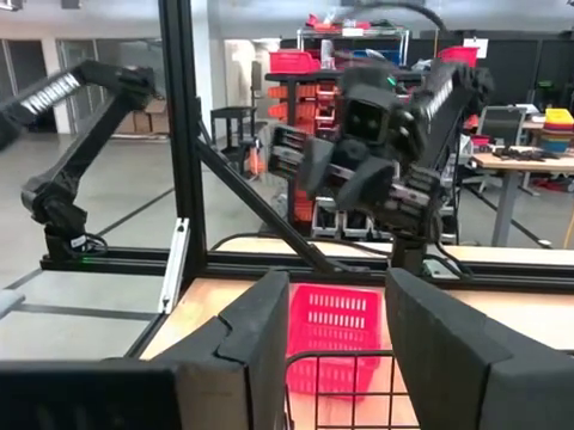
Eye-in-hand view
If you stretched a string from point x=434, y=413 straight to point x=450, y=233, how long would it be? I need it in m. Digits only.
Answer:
2.41
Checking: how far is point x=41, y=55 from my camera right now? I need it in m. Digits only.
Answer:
4.76
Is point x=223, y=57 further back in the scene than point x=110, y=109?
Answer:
Yep
